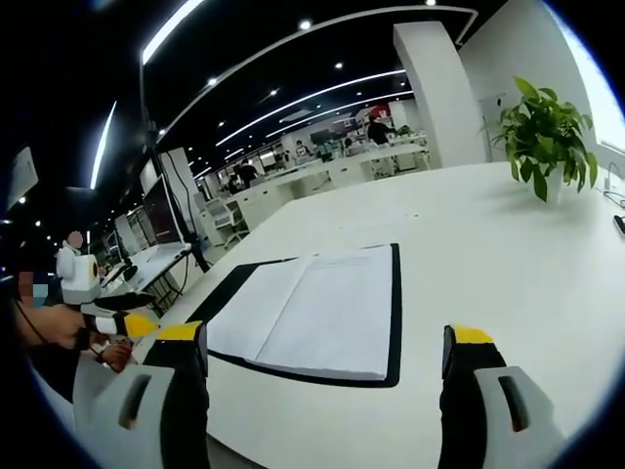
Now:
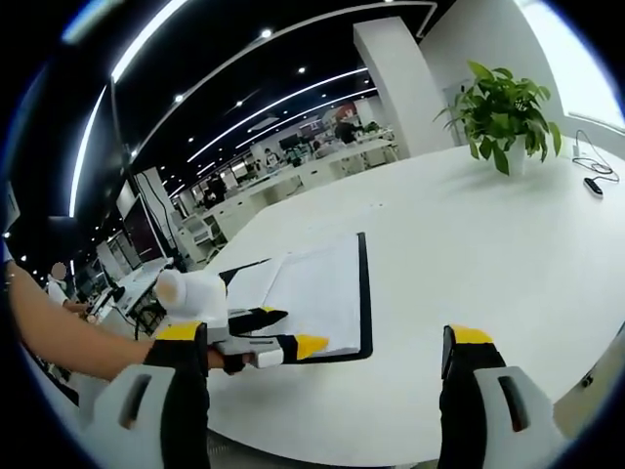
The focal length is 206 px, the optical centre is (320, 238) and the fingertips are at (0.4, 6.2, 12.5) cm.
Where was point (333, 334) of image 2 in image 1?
[358, 355]
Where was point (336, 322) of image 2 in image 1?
[363, 342]
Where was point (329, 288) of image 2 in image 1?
[358, 302]
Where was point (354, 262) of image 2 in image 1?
[386, 275]
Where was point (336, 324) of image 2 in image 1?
[363, 344]
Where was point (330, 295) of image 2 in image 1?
[359, 310]
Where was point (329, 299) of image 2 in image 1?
[358, 314]
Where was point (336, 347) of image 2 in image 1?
[360, 370]
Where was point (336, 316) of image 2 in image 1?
[364, 334]
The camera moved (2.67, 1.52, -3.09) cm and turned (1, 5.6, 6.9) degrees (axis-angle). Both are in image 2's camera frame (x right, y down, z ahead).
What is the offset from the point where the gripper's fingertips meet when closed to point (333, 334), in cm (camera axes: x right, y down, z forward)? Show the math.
In image 1: (358, 355)
Lens distortion: too large to triangulate
Depth by eye ~ 25.1 cm
Right of the camera ~ 1.7 cm
Down from the camera ~ 12.6 cm
Offset = (right, down, depth) - fingertips = (1.7, 12.6, 25.1) - (0.4, 6.2, 12.5) = (1.3, 6.4, 12.6) cm
Between the fingers? no
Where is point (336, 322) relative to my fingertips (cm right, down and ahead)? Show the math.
In image 1: (363, 342)
Lens distortion: too large to triangulate
Depth by eye ~ 26.9 cm
Right of the camera ~ 2.1 cm
Down from the camera ~ 11.7 cm
Offset = (right, down, depth) - fingertips = (2.1, 11.7, 26.9) - (0.4, 6.2, 12.5) = (1.7, 5.5, 14.4) cm
Between the fingers? no
